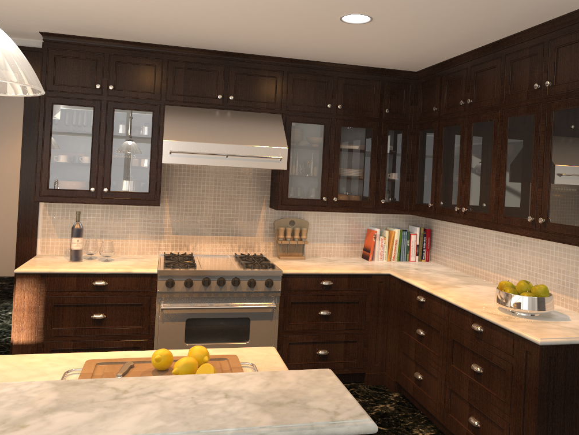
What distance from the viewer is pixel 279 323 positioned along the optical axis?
3.97 meters

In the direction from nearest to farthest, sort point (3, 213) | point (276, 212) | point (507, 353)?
point (507, 353), point (276, 212), point (3, 213)

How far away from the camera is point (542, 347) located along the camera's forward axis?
2.52 metres

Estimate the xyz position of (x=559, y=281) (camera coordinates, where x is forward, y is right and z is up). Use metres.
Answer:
(3.21, 1.67, -0.39)

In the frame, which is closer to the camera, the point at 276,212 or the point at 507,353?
the point at 507,353

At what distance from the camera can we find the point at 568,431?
8.56 ft

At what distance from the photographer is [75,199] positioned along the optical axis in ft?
12.5

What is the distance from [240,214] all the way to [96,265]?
1258 mm

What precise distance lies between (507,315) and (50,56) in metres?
3.54

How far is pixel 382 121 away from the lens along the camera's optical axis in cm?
435

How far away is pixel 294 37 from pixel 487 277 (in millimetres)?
2285

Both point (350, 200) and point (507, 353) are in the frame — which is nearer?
point (507, 353)

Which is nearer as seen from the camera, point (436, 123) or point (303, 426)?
point (303, 426)

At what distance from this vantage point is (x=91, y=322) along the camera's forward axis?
366cm

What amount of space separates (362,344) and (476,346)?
4.10ft

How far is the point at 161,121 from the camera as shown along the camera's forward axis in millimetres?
3912

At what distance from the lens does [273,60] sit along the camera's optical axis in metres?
4.07

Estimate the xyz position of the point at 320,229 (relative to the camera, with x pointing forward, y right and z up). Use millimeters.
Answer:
(4616, 278, -101)

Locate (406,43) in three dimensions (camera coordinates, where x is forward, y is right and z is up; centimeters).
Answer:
(347, 82, 121)

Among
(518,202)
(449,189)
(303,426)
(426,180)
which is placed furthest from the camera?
(426,180)

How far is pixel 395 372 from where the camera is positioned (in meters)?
4.06

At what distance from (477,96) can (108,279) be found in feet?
9.54

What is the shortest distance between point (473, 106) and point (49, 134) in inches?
122
